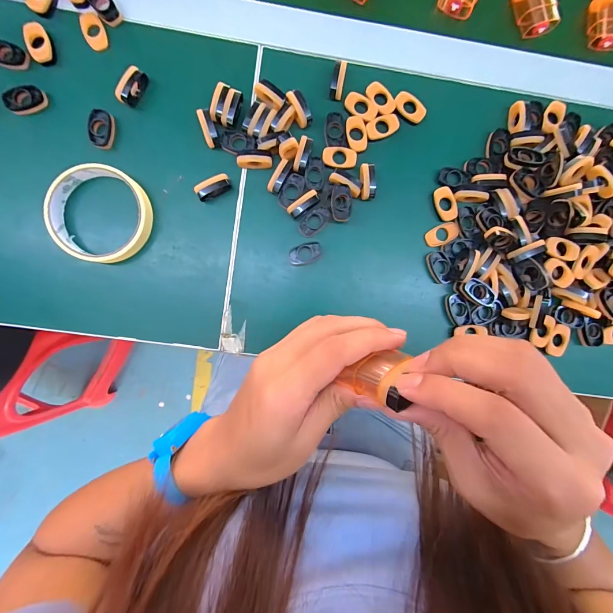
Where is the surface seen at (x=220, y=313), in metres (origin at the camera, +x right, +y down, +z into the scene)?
(-0.083, 0.006, 0.324)

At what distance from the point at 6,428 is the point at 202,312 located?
0.670 metres

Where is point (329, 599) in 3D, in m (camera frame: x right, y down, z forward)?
(0.012, 0.145, 0.168)

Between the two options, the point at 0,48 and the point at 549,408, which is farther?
the point at 0,48

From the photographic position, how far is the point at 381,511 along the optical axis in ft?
0.677

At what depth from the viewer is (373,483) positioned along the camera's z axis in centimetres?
22.4

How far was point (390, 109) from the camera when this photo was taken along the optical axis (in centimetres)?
31.2

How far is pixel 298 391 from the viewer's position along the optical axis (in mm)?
171

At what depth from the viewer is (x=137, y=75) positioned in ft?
0.986

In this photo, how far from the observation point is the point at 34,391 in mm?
1044

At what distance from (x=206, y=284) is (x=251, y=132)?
148 mm

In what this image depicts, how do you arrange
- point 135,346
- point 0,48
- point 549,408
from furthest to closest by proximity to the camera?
1. point 135,346
2. point 0,48
3. point 549,408

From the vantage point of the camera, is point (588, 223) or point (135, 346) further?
point (135, 346)

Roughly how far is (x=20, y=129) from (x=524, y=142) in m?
0.481

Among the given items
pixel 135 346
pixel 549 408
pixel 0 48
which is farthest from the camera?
pixel 135 346

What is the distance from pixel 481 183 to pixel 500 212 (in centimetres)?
3.4

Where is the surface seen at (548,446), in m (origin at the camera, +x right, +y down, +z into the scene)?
(0.095, 0.055, 0.127)

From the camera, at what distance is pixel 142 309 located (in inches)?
12.66

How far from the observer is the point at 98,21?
0.308 m

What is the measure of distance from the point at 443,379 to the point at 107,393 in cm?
108.3

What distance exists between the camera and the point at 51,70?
0.311 meters

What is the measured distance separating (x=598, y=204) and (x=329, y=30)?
319 millimetres

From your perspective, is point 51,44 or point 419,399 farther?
point 51,44
